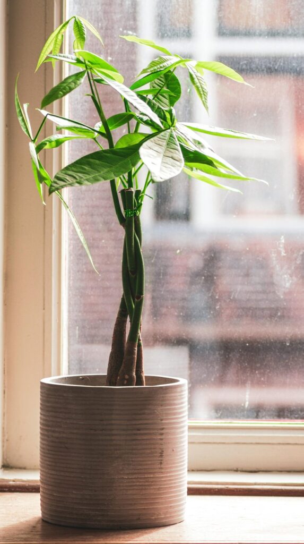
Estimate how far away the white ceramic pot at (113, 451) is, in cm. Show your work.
Endpoints: (104, 375), (104, 529)
Physical size: about 15.4 cm
Size in pixels = 529 - 375 = 154 px
Focal length: about 1360 px
Depth = focal length * physical size / size in pixels = 1360 * 15.4 / 154 = 136.0 cm
